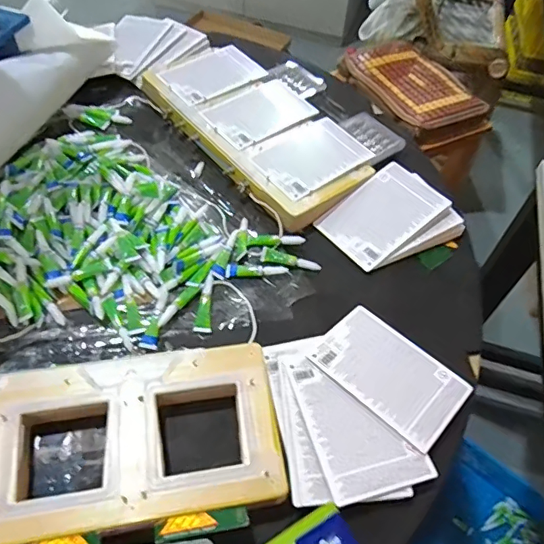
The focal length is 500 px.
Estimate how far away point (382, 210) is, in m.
0.727
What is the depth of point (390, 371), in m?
0.593
